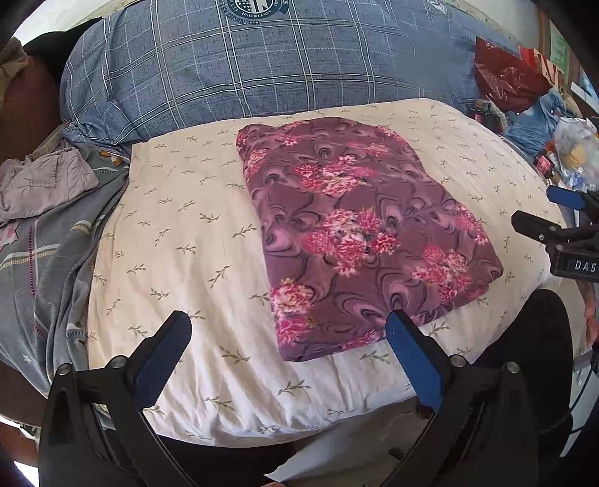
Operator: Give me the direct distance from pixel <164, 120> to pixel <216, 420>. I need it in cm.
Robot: 50.6cm
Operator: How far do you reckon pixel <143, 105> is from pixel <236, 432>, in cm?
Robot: 54.9cm
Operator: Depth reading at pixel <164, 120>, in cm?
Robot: 37.0cm
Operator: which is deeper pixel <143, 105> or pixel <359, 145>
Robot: pixel <143, 105>
